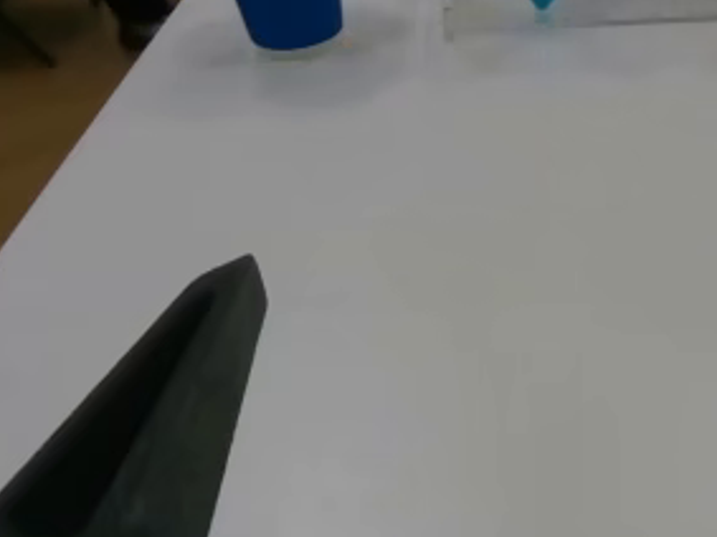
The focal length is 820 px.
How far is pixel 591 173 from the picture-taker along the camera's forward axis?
0.39 metres

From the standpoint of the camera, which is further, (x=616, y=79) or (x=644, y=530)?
(x=616, y=79)

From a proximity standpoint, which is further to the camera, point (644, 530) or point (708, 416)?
point (708, 416)

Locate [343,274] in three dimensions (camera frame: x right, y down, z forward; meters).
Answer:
(-0.005, 0.003, 0.358)

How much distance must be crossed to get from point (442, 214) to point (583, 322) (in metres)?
0.10

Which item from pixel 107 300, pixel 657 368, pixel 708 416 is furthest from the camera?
pixel 107 300

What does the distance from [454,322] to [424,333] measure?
1.3 cm

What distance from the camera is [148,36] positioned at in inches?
93.70

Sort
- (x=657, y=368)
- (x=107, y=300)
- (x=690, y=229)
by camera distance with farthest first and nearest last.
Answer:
(x=107, y=300) > (x=690, y=229) > (x=657, y=368)

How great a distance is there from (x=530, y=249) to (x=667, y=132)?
4.59 inches

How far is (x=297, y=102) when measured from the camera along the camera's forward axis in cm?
48.4

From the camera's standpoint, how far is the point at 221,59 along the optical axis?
54.3 cm

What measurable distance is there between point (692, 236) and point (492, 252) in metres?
0.09

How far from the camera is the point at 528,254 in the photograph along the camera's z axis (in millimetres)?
348

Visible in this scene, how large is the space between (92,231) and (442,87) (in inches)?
7.88

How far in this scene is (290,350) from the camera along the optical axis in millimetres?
328

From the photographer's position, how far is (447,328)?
1.055 ft

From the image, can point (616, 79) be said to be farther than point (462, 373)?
Yes

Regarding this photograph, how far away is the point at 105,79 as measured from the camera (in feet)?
7.53

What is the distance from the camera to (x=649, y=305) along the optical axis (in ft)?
1.02

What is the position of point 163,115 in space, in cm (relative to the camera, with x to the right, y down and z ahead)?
(-10.6, -8.5, 49.6)

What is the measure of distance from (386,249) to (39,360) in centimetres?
14.5

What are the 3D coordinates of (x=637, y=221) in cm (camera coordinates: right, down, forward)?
(12.5, -2.2, 35.3)
